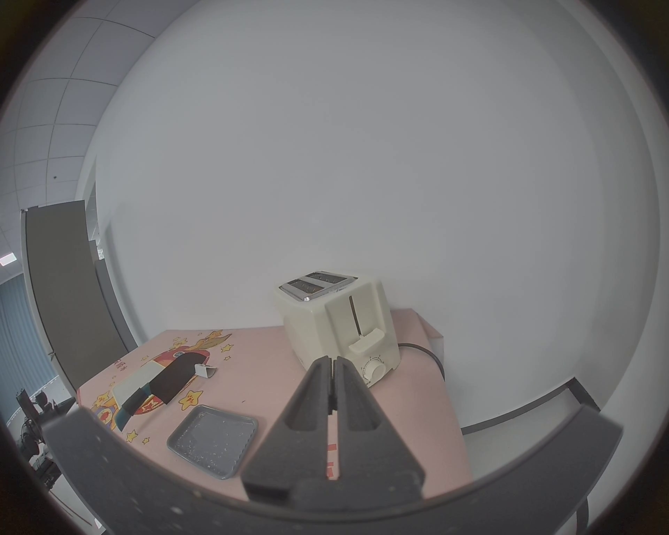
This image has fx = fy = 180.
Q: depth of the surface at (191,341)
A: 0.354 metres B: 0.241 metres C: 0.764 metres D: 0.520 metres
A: D
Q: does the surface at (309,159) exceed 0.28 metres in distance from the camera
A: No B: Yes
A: B
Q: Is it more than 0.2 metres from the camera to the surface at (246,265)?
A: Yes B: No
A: A
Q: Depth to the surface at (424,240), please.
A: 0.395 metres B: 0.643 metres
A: A
